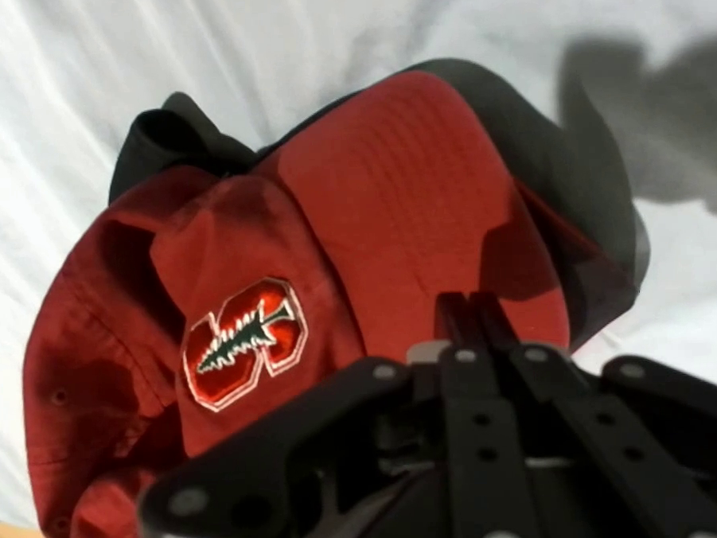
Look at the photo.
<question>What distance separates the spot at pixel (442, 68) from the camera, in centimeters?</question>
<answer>22.3cm.</answer>
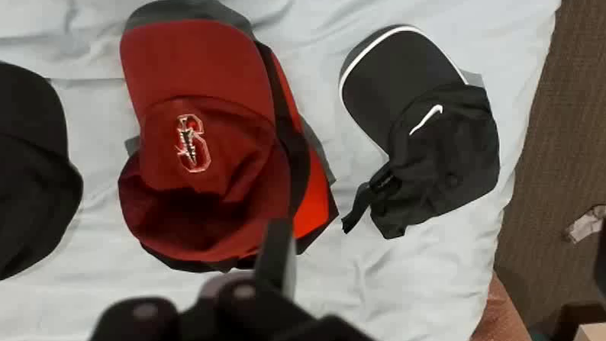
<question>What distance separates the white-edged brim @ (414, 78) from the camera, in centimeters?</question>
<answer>58.3cm.</answer>
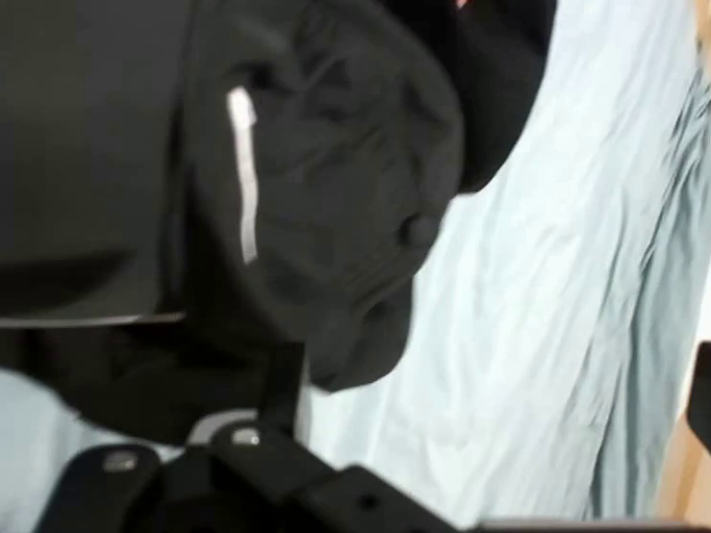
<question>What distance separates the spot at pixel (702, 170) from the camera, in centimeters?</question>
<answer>135.2cm.</answer>
